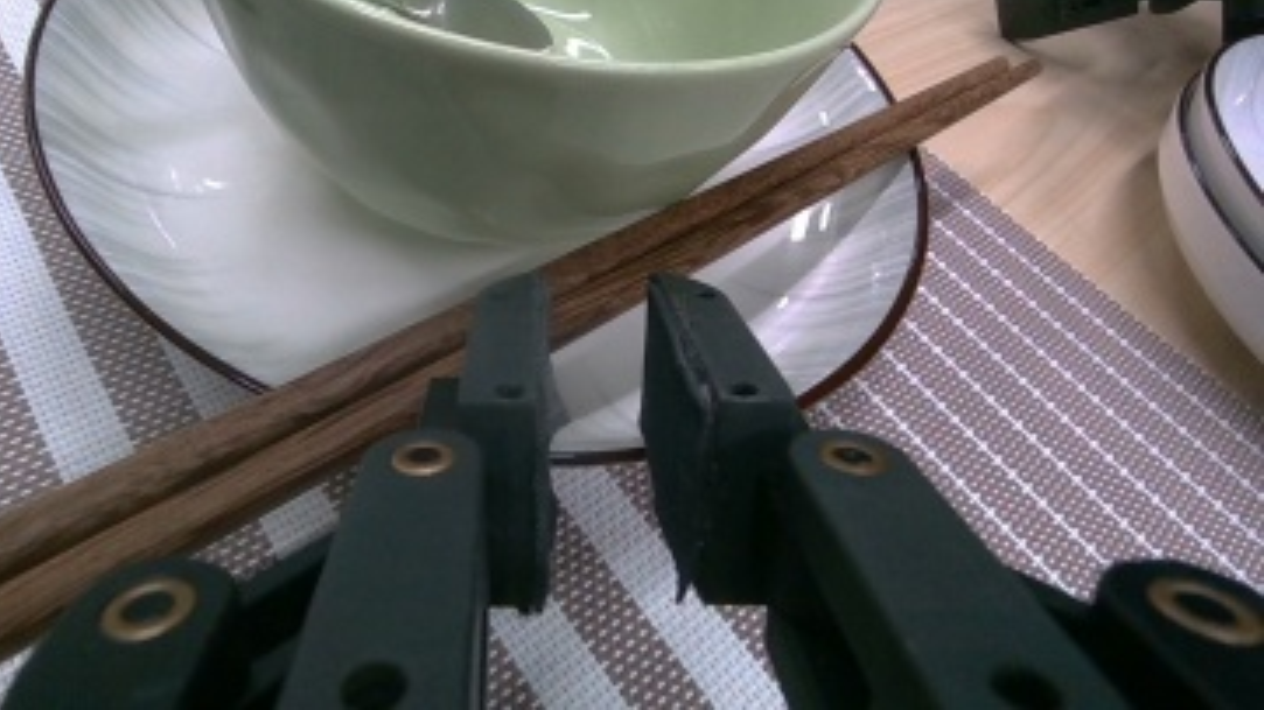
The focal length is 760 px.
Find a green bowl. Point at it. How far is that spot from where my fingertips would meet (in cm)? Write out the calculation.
Where the fingertips would meet: pixel (588, 339), depth ≈ 11.4 cm
Green bowl: pixel (568, 99), depth ≈ 9.6 cm
Forward = object depth - fingertip depth = 9.6 - 11.4 = -1.8 cm
Right of the fingertips ≈ -0.4 cm
Down from the fingertips ≈ -3.1 cm
Distance = √(forward² + right² + down²) = √((-1.8)² + (-0.4)² + (-3.1)²) = 3.6 cm
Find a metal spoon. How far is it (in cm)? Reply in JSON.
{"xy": [460, 1], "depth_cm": 17.6}
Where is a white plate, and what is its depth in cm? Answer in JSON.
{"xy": [180, 222], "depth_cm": 14.3}
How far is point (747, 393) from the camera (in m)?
0.076
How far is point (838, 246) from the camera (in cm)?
16.3
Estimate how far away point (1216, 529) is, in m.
0.163
